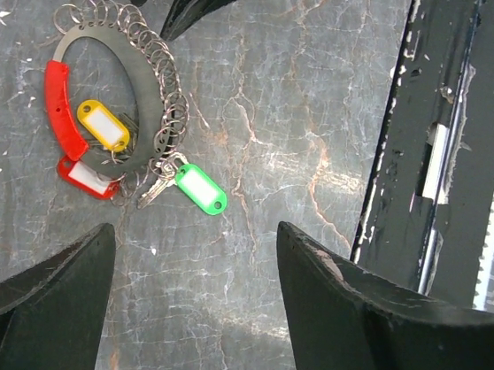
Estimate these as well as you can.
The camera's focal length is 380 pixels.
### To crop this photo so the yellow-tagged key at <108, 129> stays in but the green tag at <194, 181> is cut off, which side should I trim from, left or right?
Right

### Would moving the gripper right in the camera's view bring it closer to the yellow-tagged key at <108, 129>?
No

